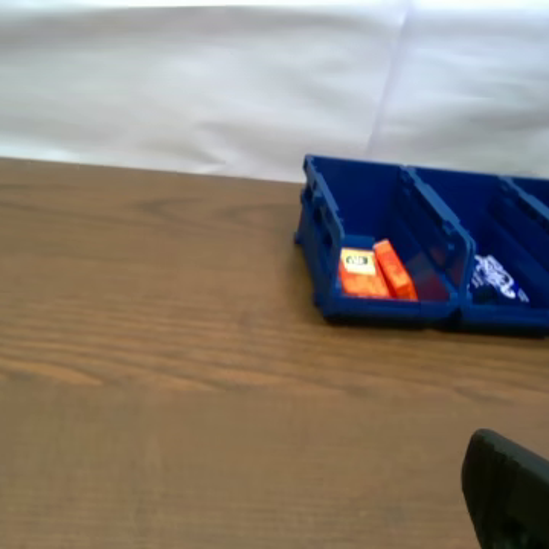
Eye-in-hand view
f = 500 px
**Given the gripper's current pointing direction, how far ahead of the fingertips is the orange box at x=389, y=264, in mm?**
317 mm

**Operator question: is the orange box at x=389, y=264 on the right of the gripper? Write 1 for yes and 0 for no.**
1

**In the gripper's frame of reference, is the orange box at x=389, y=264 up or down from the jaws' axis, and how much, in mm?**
down by 105 mm

